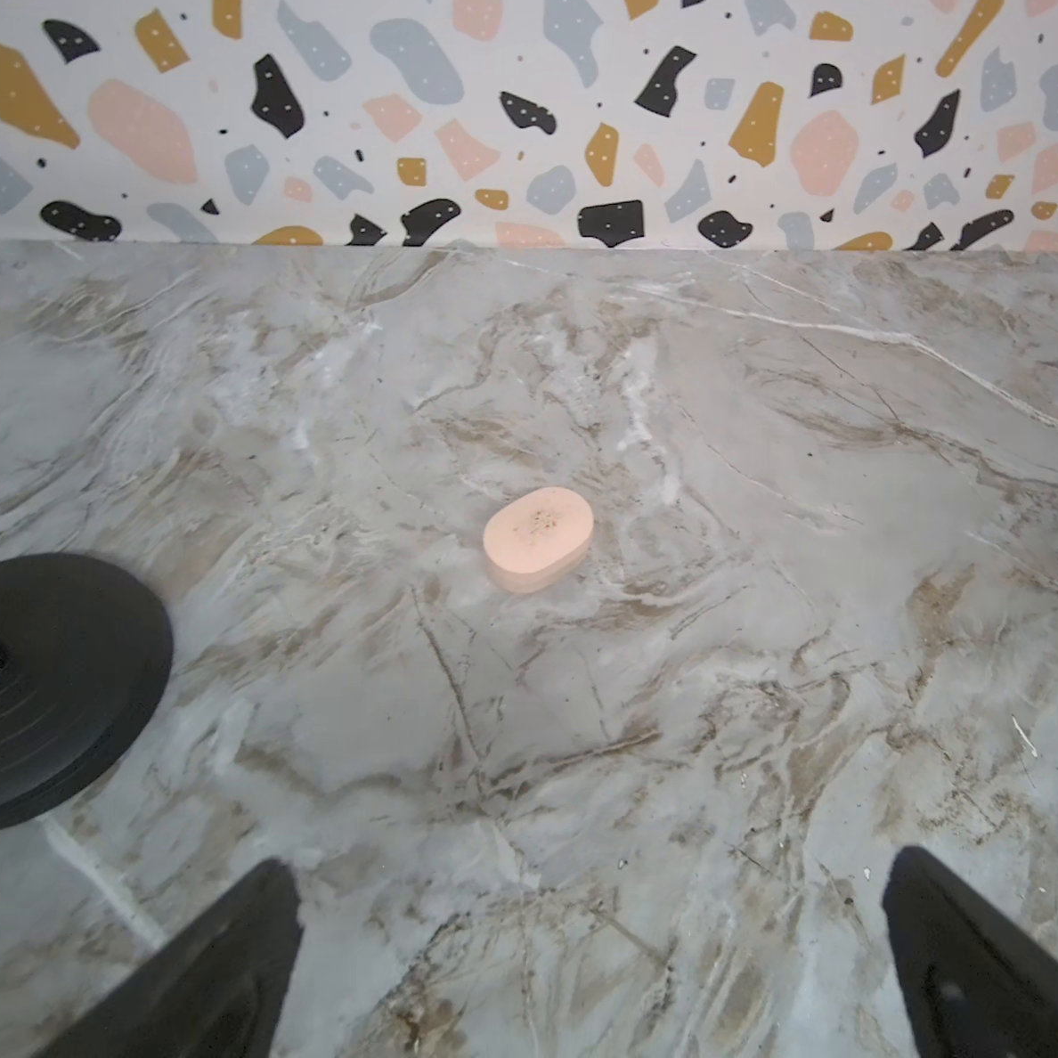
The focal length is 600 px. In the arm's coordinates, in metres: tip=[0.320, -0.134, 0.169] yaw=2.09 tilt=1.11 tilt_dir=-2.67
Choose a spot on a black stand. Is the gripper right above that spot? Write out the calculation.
Black stand: pixel (3, 688)
Spot straight below the gripper: (540, 974)
Error right in the picture ~ -0.222 m
Error up in the picture ~ 0.090 m
Picture right, in the arm's axes = (cos(yaw), sin(yaw)) = (cos(2.09), sin(2.09)) = (-0.496, 0.868)
Picture up, in the arm's axes = (-sin(yaw), cos(yaw)) = (-0.868, -0.496)
Move = error right * picture right + error up * picture up = -0.222 * (-0.496, 0.868) + 0.090 * (-0.868, -0.496) = (0.032, -0.237) m
New position = tip + move = (0.320, -0.134) + (0.032, -0.237) = (0.352, -0.371) m
Distance to move = sqrt(0.032**2 + (-0.237)**2) = 0.239 m
Lined up (within 0.02 m)? 0.239 >= 0.02, so no
